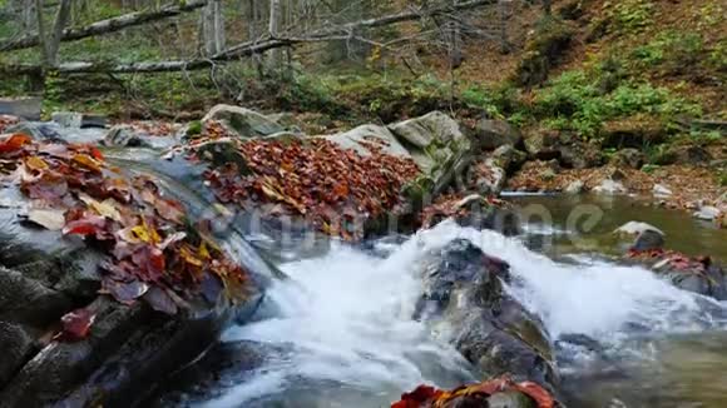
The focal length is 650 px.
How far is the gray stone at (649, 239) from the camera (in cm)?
746.5
